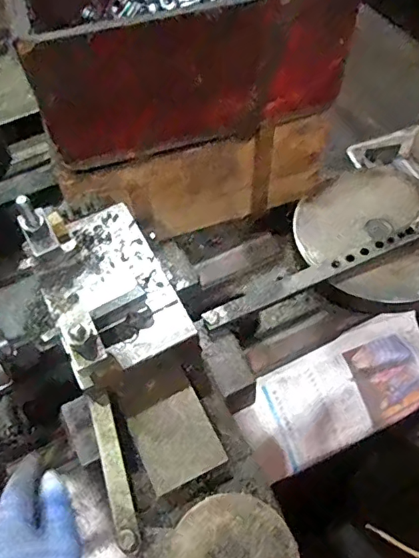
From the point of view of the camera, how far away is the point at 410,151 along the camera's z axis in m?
0.79

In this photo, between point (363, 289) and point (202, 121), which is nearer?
point (363, 289)

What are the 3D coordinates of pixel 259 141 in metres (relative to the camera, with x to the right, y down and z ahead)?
(0.064, -0.174, 0.647)

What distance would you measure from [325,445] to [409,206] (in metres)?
0.29

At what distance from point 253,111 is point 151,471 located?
424 mm

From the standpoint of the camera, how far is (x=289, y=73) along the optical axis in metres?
0.58

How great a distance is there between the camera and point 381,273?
1.743 feet

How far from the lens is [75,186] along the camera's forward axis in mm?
613

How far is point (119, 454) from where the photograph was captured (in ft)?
1.33

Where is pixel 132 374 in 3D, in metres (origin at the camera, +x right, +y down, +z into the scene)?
(-0.072, 0.090, 0.463)

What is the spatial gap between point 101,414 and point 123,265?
145 mm

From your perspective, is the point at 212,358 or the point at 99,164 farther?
the point at 99,164

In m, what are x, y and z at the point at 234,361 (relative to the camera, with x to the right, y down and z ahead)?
(0.025, 0.082, 0.488)

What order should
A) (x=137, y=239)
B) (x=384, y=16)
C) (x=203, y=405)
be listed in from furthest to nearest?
1. (x=384, y=16)
2. (x=137, y=239)
3. (x=203, y=405)

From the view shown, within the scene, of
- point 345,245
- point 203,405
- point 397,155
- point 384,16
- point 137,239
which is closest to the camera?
point 203,405

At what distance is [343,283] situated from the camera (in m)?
0.52

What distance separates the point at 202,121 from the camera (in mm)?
603

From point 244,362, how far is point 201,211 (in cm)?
29.5

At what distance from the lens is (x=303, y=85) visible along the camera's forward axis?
0.60 m

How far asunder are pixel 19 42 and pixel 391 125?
99.59 inches

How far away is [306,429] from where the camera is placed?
56.2 cm

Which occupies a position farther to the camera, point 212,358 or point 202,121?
point 202,121

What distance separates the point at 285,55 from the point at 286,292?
0.859ft
